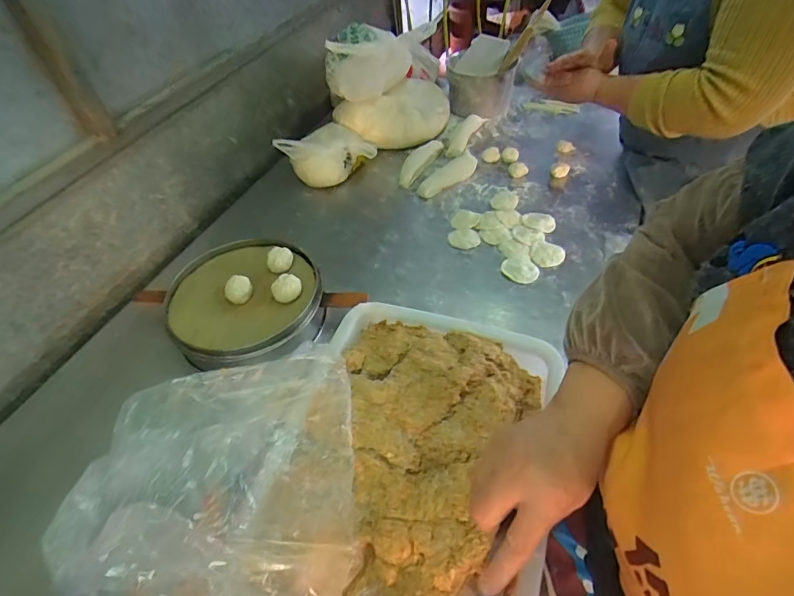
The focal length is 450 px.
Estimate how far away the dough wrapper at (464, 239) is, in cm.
85.3
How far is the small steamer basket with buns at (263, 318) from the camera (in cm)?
73.1
